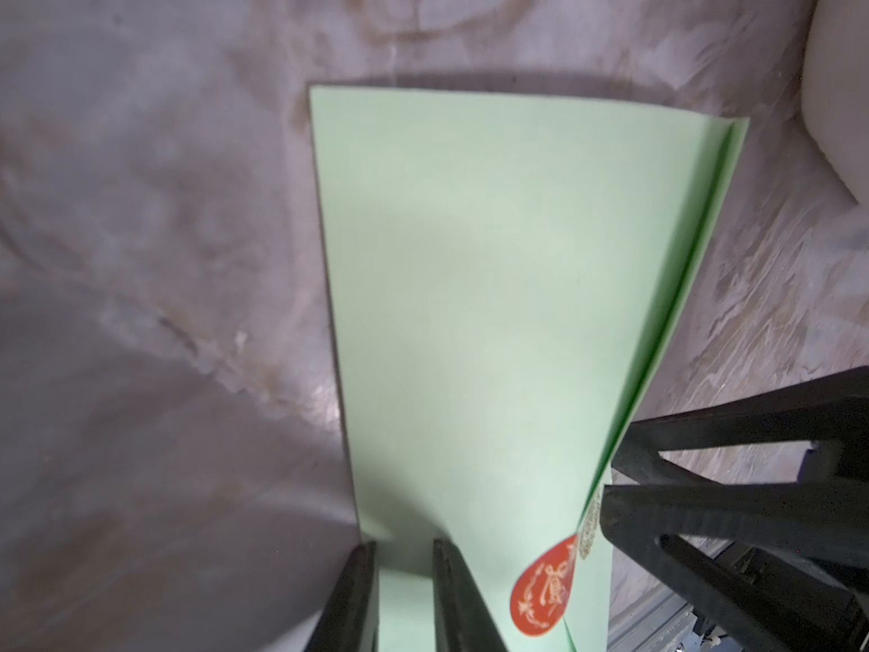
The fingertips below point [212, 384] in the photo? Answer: Yes.
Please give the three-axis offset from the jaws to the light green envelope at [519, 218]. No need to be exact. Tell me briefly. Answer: That's 2 centimeters to the right, 7 centimeters up and 2 centimeters forward.
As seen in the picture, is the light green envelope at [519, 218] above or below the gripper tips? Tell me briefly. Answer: In the picture, the light green envelope at [519, 218] is above the gripper tips.
